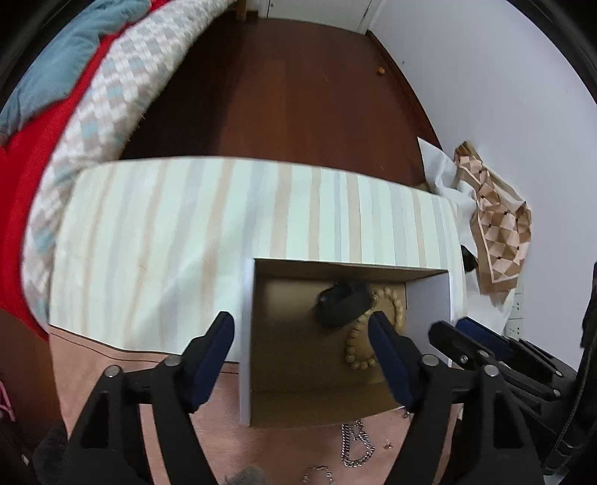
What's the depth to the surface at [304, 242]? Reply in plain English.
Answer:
In this image, the depth of the surface at [304, 242] is roughly 23.4 cm.
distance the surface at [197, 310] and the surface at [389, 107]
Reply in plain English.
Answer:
A string stretched from the surface at [197, 310] to the surface at [389, 107] would measure 130.8 cm.
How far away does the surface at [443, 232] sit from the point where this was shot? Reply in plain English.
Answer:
The z-distance from the camera to the surface at [443, 232] is 28.0 cm.
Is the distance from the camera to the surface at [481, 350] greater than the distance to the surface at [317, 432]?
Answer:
No
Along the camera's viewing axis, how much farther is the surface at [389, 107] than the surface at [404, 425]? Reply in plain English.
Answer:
The depth offset of the surface at [389, 107] relative to the surface at [404, 425] is 79.2 cm.
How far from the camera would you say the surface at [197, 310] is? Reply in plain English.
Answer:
The surface at [197, 310] has a depth from the camera of 19.5 cm.
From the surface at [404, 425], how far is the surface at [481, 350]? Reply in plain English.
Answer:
The surface at [404, 425] and the surface at [481, 350] sit about 19.4 cm from each other.
